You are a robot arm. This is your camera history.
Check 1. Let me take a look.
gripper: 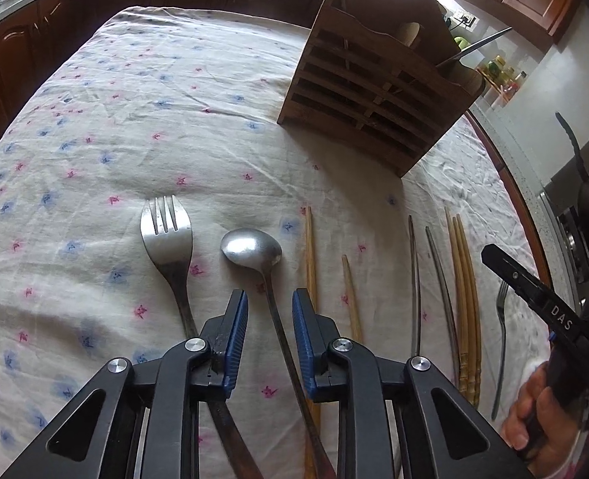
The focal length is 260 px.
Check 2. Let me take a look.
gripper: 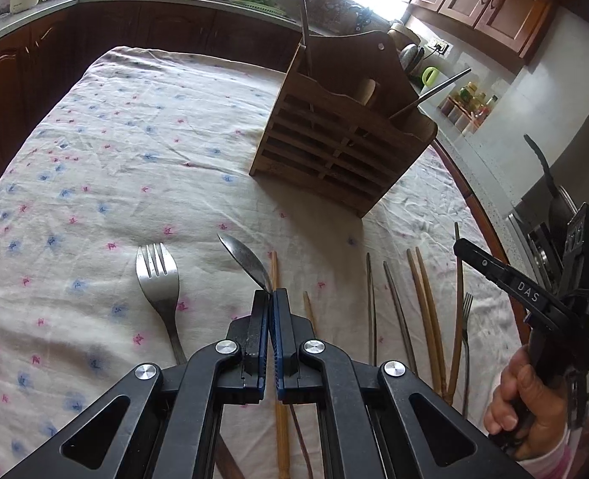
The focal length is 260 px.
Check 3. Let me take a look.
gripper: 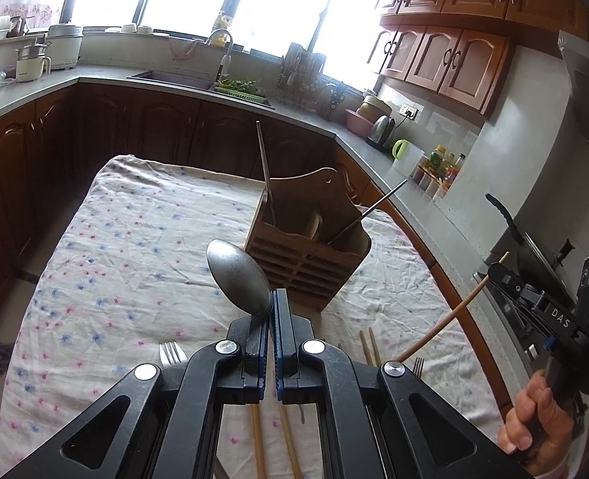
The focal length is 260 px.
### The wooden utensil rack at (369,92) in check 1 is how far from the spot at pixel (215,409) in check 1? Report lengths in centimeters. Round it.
24 cm

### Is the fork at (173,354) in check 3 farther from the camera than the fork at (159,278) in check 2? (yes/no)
yes

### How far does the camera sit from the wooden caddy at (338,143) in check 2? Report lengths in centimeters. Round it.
23 cm

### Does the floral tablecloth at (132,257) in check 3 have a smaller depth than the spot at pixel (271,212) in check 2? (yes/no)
no

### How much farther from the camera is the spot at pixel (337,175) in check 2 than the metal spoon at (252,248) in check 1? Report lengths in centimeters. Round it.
11 cm

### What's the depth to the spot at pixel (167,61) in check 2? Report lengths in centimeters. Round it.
34 cm

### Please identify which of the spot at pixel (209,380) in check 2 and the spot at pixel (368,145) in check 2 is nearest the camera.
the spot at pixel (209,380) in check 2

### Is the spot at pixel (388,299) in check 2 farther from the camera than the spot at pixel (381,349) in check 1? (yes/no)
yes

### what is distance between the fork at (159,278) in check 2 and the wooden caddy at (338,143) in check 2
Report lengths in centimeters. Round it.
19 cm

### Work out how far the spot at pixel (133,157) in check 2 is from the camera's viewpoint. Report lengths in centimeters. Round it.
21 cm

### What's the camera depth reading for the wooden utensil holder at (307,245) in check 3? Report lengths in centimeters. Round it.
31 cm

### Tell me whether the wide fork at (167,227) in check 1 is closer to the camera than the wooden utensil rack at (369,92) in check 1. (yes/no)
yes

